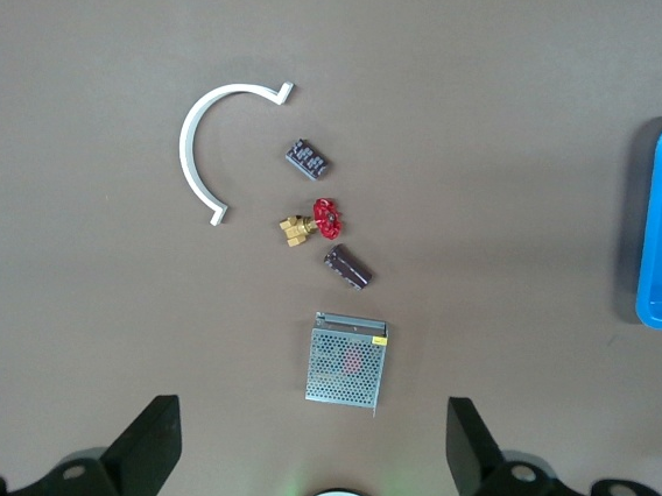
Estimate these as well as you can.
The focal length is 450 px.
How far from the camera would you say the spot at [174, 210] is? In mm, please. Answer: 605mm or so.
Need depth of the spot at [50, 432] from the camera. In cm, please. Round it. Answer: Roughly 72cm from the viewpoint.
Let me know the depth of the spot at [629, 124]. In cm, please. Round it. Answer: 52cm, roughly.
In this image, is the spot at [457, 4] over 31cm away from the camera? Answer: Yes.
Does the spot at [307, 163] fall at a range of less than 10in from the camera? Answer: No.
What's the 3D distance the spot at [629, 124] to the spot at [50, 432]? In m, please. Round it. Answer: Estimated: 0.94m.
